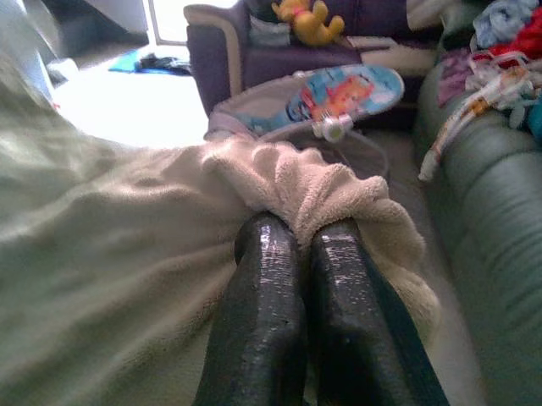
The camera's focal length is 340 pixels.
Between the surface at x=429, y=334 and the surface at x=169, y=171, the one more in the foreground is the surface at x=429, y=334.
The distance from the camera to the surface at x=236, y=111 comes out to 52.4 inches.
The scene depth at the surface at x=63, y=358 is 3.7 inches.
The vector from the surface at x=169, y=171 to the surface at x=236, y=111 has a length of 49.0 inches.
Seen from the camera, of the surface at x=291, y=222 and the surface at x=206, y=177 the further one is the surface at x=206, y=177.
The actual distance between the surface at x=206, y=177 and the surface at x=429, y=334 is close to 3.2 inches.
Seen from the camera, the surface at x=180, y=366 lies at a depth of 3.3 inches.
As the crow flies, the surface at x=180, y=366 to the surface at x=291, y=222 is 1.7 inches.
